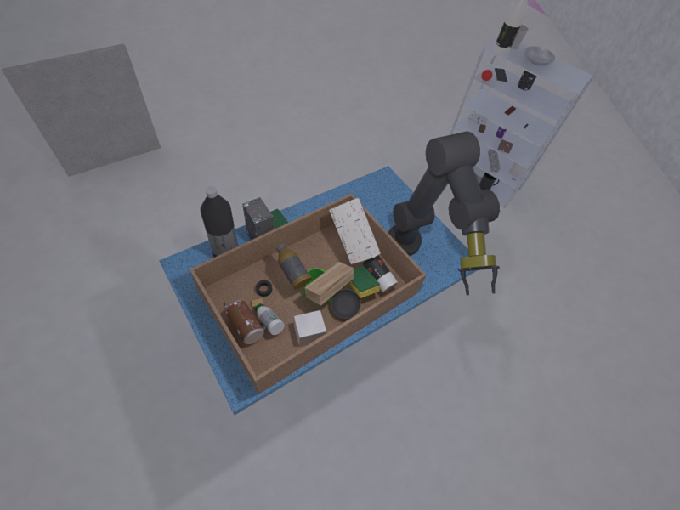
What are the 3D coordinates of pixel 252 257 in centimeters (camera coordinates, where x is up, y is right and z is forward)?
(-1.0, -29.1, 134.6)

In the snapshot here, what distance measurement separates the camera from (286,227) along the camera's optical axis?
4.379ft

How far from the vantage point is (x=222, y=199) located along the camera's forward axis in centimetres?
117.8

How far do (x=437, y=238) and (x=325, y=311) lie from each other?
0.520m

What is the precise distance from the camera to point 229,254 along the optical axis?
1.260 meters

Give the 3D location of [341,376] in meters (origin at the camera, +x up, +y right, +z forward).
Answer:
(-0.619, 0.006, 2.066)

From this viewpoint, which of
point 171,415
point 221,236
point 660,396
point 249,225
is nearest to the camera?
point 221,236

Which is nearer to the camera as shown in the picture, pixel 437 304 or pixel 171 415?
pixel 171 415

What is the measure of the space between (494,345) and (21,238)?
9.040 feet

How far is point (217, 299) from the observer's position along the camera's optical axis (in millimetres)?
1289

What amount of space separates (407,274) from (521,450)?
1.231 meters

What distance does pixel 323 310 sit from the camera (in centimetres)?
130.1

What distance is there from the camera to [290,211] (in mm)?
1525

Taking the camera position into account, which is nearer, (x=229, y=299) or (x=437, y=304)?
(x=229, y=299)

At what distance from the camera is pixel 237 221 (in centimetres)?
256.5

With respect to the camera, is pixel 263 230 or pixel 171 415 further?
pixel 171 415

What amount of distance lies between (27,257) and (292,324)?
1.917 metres

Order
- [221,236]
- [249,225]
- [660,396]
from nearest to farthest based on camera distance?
[221,236] < [249,225] < [660,396]

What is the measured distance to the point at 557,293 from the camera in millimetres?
2475

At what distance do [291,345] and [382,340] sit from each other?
1.058 metres

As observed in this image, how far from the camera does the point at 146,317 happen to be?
215.1cm

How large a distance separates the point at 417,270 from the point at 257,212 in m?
0.541

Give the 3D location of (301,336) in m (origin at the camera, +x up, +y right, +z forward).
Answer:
(-0.234, -0.111, 1.172)
